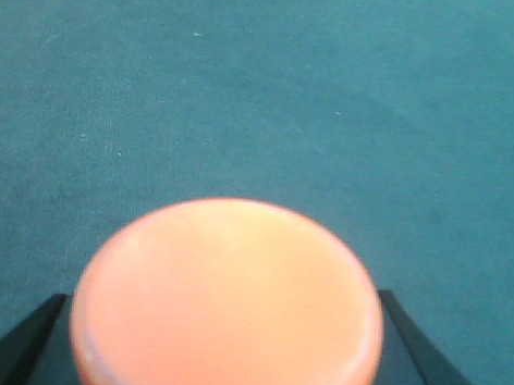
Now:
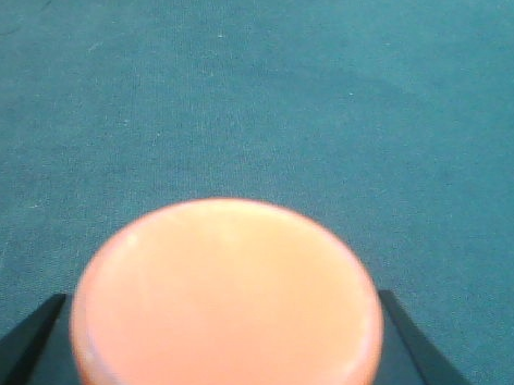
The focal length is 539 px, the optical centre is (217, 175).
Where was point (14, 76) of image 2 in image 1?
out of view
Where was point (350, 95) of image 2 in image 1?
[336, 115]
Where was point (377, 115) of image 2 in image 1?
[365, 142]
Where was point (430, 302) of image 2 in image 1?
hidden
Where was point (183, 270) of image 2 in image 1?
moved
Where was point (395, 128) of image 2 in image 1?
[384, 159]
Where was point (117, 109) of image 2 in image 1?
[73, 119]
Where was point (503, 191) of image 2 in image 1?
[498, 242]
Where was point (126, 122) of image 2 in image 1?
[83, 136]
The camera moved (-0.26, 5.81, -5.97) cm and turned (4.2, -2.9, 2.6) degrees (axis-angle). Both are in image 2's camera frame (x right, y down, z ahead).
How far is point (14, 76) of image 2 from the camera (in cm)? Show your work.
Match in image 1: out of view, so can't triangulate
Estimated depth: about 58.5 cm
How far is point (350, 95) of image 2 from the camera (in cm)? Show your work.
Match in image 1: (336, 115)
Lens distortion: small
Without the rotation = (336, 115) rotated by (-4.2, 2.9, -2.6) degrees = (362, 148)
Disparity in y = 148 - 95 = 53 px
Pixels from centre = 148 - 175 = -27 px
Depth = (focal length * move down - pixels from centre * move ahead) / disparity = (539 * 5.81 - (-27) * (-5.97)) / 53 = (3131.59 - 161.19) / 53 = 2970.4 / 53 = 56.0 cm
